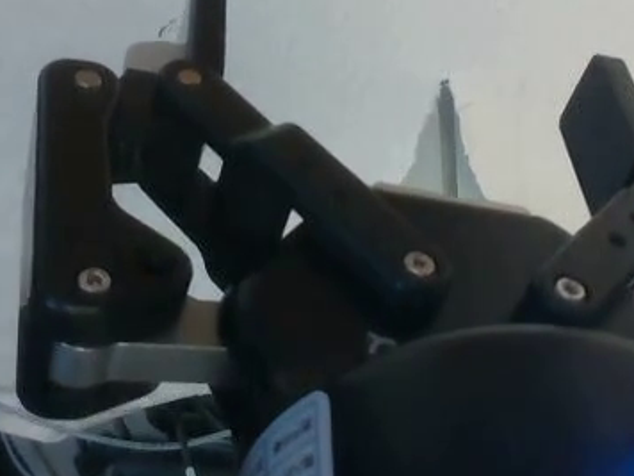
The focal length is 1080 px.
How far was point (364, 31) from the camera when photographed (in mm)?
572

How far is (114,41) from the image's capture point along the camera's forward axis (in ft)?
1.896

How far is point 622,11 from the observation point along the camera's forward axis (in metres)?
0.561

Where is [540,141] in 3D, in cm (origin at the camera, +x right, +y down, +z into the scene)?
(12.9, -5.6, 63.2)

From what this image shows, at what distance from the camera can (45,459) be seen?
952mm

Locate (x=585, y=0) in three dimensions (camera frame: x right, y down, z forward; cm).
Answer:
(13.6, -12.1, 55.5)

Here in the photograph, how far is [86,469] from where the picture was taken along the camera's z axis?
942 millimetres

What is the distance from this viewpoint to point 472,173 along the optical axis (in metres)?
0.630

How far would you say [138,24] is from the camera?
0.568 metres

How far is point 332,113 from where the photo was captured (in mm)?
618

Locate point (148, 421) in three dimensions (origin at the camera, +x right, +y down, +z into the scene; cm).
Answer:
(-13.7, 14.9, 88.5)

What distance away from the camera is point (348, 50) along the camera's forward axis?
1.908 feet
